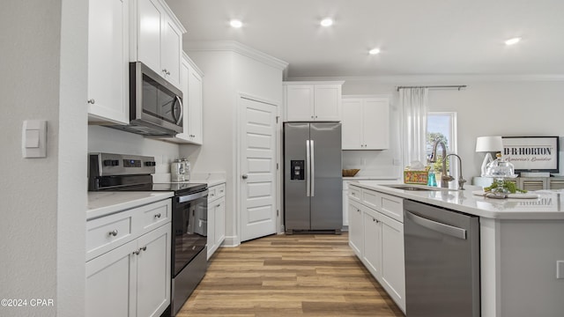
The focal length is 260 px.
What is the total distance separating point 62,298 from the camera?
2.39 ft

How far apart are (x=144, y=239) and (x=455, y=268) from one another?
1.55 metres

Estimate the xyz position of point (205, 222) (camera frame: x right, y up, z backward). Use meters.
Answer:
(-0.72, -0.61, -2.45)

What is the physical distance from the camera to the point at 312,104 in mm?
4270

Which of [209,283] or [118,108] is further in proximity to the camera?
[209,283]

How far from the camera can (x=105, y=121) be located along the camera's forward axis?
5.60 feet

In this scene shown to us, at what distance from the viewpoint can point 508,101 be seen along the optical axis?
4.99 meters

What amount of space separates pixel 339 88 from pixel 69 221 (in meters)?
4.10

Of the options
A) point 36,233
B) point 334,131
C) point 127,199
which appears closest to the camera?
point 36,233

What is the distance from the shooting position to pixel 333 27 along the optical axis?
3158mm

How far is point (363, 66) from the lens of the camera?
14.7ft

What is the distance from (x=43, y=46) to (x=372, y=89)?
502cm

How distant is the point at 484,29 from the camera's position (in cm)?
323

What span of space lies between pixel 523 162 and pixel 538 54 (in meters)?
1.97

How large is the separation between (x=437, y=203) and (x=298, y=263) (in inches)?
73.0

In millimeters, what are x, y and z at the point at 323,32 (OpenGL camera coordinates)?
(531, 1603, -3264)

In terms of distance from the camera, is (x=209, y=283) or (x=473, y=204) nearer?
(x=473, y=204)

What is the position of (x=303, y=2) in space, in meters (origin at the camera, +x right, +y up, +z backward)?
(0.22, 1.61, -2.65)

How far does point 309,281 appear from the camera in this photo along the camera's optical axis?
234cm

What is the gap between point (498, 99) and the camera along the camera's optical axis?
16.4ft

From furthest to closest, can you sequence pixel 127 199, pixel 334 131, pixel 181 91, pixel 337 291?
pixel 334 131 → pixel 181 91 → pixel 337 291 → pixel 127 199

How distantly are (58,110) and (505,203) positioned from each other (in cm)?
172

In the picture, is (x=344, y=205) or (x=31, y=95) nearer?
(x=31, y=95)
